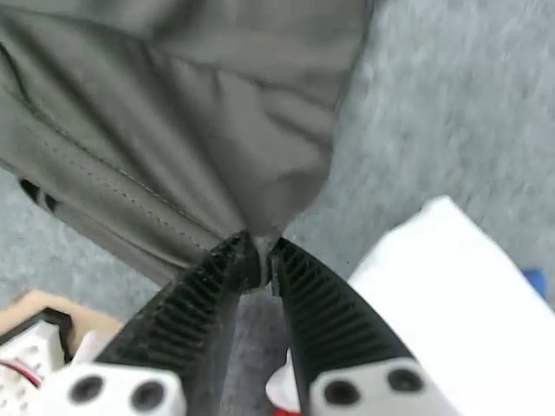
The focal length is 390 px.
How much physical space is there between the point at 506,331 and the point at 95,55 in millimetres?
259

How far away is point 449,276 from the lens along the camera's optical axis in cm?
22.2

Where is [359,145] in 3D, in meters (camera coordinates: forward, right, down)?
(0.219, 0.048, -0.032)

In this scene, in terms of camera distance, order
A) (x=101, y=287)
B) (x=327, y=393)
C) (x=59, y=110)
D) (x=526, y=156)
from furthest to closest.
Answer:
(x=526, y=156), (x=101, y=287), (x=59, y=110), (x=327, y=393)

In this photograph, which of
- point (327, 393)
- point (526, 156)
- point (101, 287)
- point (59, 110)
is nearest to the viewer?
point (327, 393)

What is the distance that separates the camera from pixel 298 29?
0.640ft

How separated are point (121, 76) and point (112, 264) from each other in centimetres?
9.5

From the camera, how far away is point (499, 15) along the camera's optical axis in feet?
0.71

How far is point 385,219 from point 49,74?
189 millimetres

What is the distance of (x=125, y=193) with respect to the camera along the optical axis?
0.622ft

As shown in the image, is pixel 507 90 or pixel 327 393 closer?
pixel 327 393

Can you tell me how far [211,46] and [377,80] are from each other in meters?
0.09

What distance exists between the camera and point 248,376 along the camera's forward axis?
0.24 meters

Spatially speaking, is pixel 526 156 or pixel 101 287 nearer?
pixel 101 287

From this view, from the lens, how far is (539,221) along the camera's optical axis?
0.825 feet

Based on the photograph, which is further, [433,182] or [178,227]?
[433,182]

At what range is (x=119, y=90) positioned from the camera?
0.606 feet

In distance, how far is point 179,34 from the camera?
0.19 metres

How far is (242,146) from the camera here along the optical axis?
0.20 m

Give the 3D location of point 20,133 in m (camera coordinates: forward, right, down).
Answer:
(0.182, -0.117, -0.032)

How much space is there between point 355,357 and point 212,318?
3.5 cm

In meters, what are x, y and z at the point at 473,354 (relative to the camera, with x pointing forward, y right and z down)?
(0.216, 0.110, 0.083)

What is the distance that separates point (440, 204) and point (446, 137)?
0.04 m
